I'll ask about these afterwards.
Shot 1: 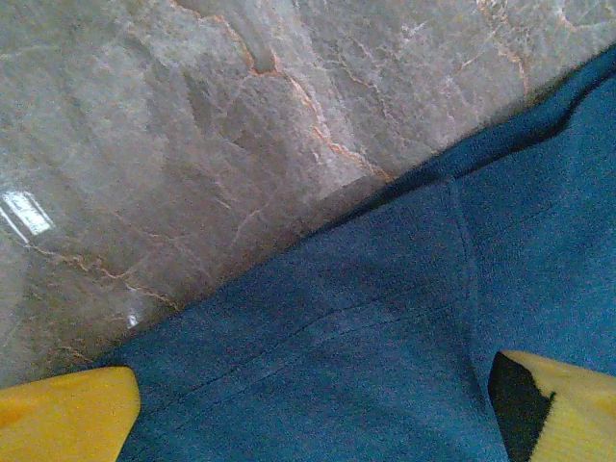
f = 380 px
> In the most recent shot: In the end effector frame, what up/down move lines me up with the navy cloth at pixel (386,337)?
Up by 0.4 in
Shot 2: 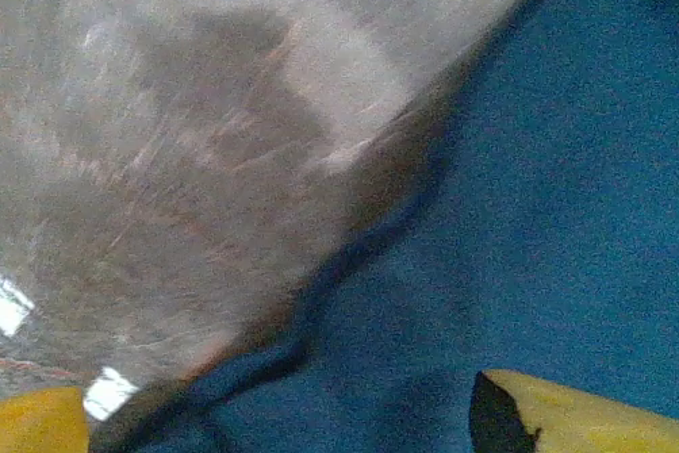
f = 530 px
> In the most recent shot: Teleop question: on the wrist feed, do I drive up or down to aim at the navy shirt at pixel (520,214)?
Up
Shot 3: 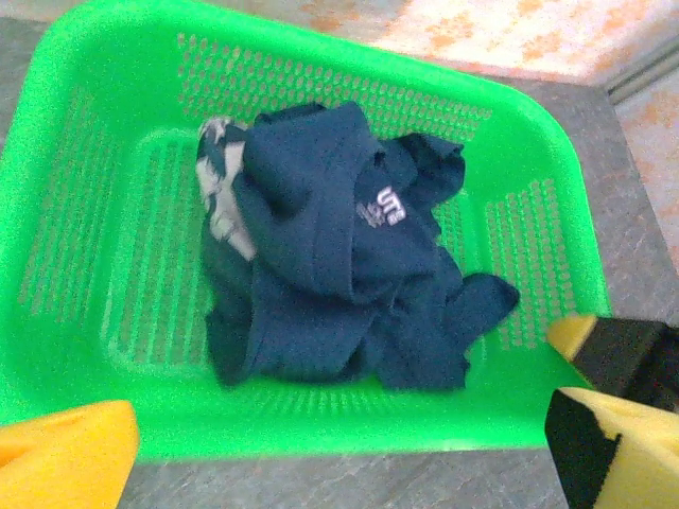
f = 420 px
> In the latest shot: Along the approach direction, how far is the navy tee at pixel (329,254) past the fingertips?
About 5.6 in
